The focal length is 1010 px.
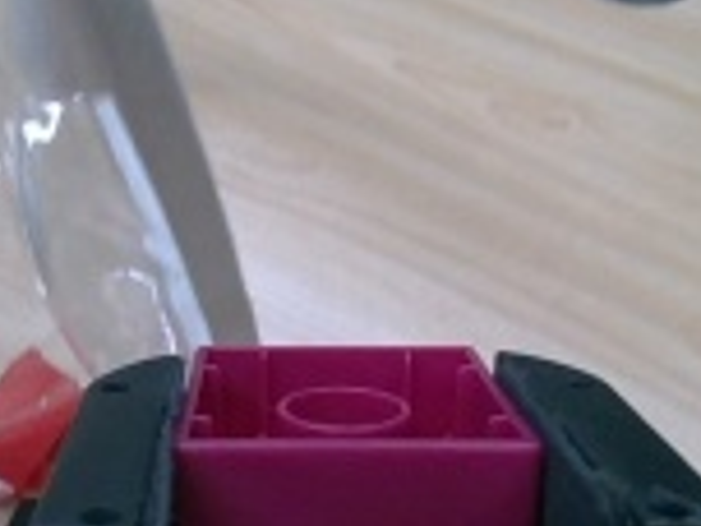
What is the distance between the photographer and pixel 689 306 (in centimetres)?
30.4

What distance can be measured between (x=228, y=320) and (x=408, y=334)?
0.10m

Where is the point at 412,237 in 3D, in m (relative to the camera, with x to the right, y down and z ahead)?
(0.019, -0.007, 0.319)

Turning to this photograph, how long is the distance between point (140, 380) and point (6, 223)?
234 millimetres

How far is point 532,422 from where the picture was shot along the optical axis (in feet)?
0.30

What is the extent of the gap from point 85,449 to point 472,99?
0.29 metres

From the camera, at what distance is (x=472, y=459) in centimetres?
8.6

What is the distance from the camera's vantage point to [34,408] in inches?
9.26

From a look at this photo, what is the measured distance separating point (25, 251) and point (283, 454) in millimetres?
247

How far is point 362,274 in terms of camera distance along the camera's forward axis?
0.31 meters

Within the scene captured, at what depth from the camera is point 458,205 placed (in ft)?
1.08

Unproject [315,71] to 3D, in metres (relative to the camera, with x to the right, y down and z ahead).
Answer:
(-0.013, -0.068, 0.369)

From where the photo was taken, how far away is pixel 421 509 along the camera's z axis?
0.09 meters

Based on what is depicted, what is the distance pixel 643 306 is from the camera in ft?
0.99

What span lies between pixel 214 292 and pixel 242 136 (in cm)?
16.7

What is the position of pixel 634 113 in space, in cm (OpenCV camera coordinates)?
(9.5, -5.0, 35.7)

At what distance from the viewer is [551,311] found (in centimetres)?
30.1

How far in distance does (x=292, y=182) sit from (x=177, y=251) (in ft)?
0.53
